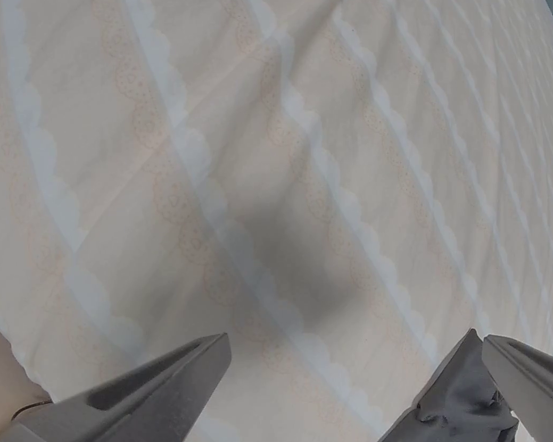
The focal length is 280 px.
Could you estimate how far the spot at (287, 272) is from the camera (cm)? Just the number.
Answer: 16.5
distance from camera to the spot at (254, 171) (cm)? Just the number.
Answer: 16.0
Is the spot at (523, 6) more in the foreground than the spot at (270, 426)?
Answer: nope
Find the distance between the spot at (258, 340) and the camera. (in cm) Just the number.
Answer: 15.6
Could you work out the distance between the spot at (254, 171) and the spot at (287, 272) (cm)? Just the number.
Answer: 6.2
